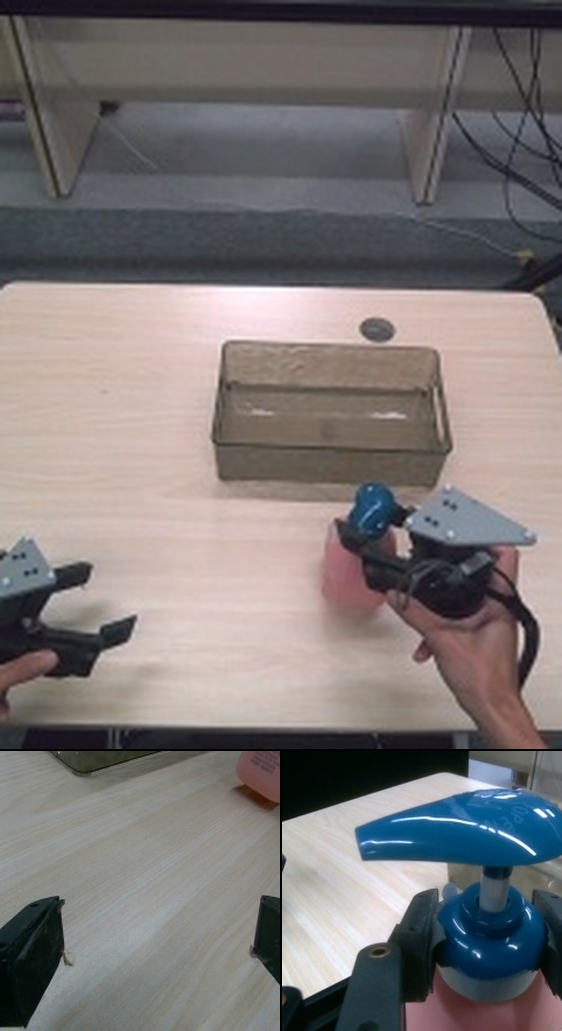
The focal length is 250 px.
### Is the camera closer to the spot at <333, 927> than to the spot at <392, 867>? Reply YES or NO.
YES

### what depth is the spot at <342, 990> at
67 mm

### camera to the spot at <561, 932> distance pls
69 mm

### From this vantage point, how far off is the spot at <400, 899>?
304 mm

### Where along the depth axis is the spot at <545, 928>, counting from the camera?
76 mm

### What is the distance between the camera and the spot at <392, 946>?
70 mm

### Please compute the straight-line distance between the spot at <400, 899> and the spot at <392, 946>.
235 mm

